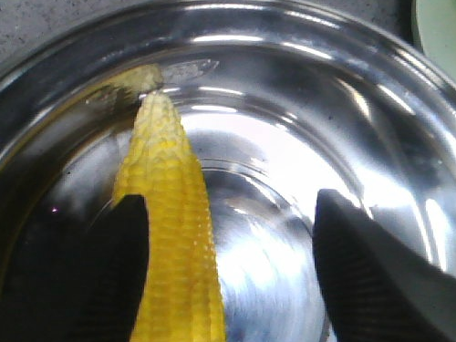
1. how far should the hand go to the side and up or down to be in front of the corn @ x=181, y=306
left: 0.018 meters, down: 0.061 meters
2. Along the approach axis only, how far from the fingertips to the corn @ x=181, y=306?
0.032 meters
